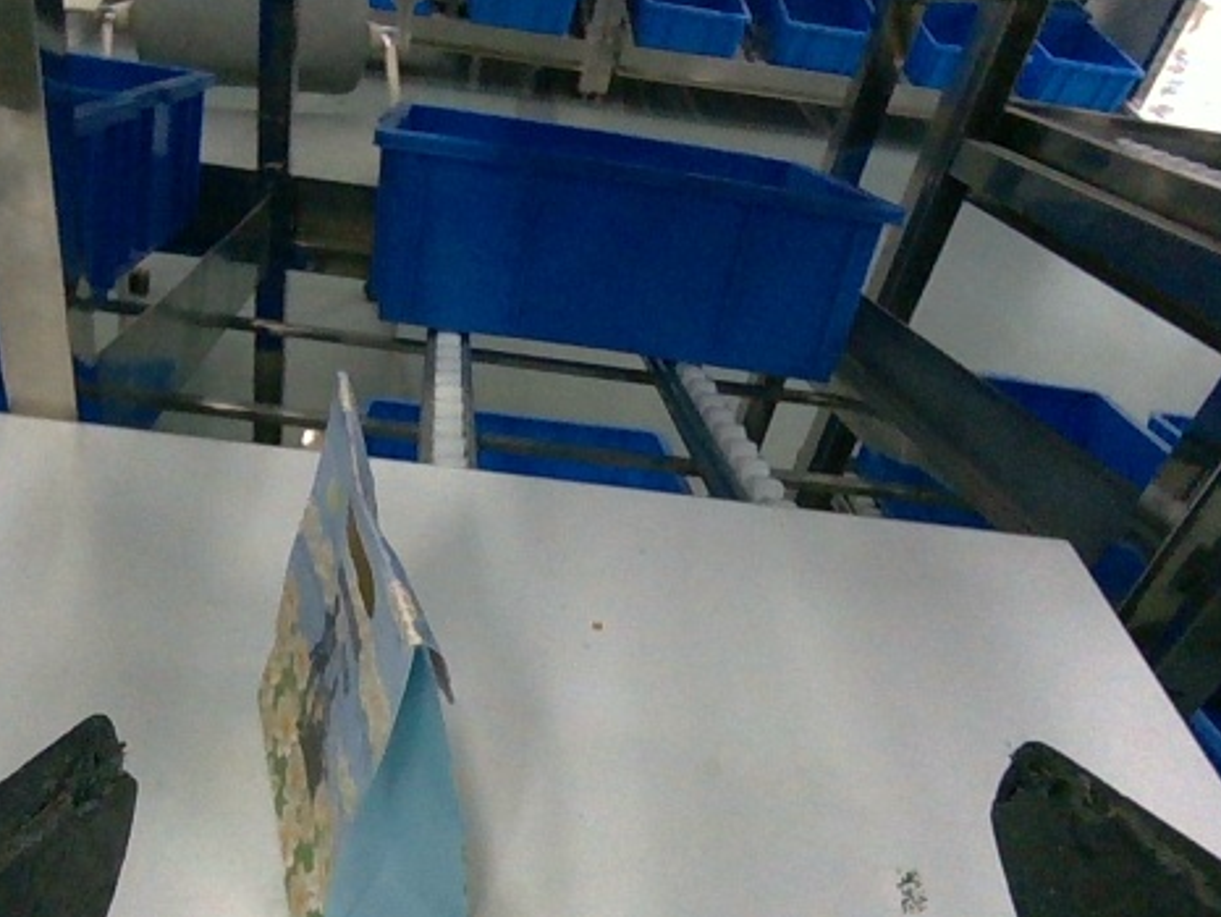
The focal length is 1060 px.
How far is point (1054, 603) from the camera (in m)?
0.559
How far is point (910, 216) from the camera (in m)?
1.150
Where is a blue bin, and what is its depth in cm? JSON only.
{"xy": [517, 226], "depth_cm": 93.2}
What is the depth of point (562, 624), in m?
0.487
